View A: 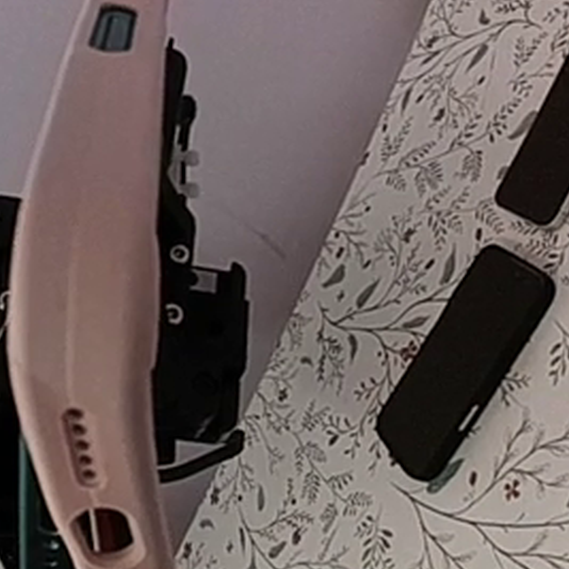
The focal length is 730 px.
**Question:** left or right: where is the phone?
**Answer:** right

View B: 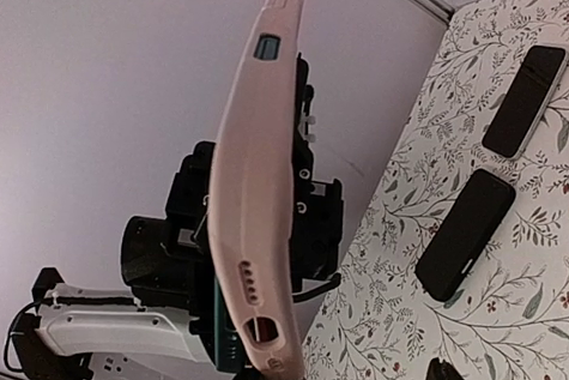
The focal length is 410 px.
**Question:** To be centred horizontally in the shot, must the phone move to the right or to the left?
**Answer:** left

